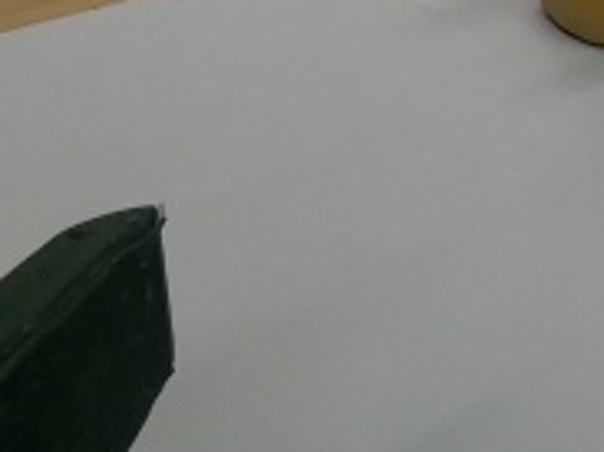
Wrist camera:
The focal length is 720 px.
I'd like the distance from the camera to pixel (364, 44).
~35.4 cm
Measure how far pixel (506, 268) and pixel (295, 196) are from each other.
~8.5 cm
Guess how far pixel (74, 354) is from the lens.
~7.5 cm
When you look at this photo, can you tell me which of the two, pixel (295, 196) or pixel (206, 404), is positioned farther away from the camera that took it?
Pixel (295, 196)
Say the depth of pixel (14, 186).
~29.6 cm
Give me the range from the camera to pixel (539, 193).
~26.6 cm
